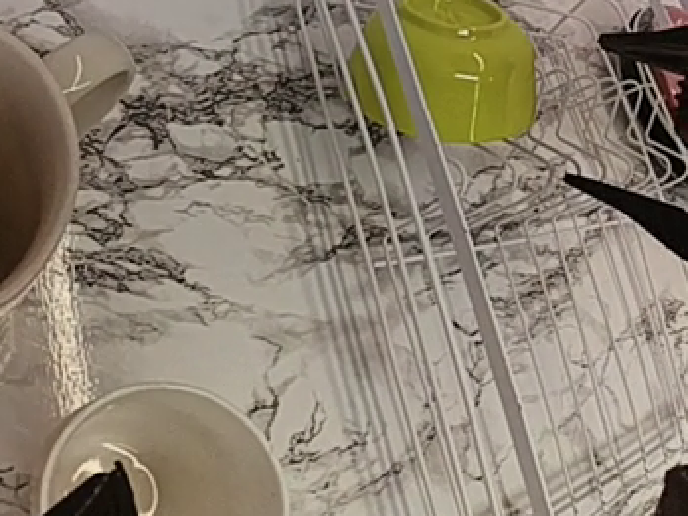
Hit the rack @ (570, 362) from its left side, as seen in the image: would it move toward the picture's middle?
no
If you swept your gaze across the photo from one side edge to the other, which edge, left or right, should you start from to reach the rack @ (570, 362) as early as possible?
right
